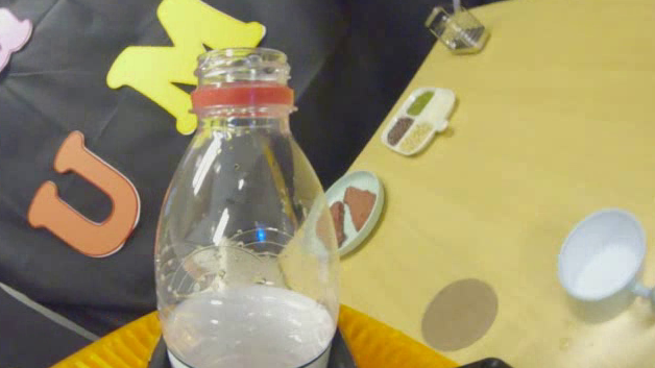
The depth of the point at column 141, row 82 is 665 mm.
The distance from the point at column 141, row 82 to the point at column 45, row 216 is 478 mm.
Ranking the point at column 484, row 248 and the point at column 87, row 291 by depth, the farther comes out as the point at column 87, row 291.
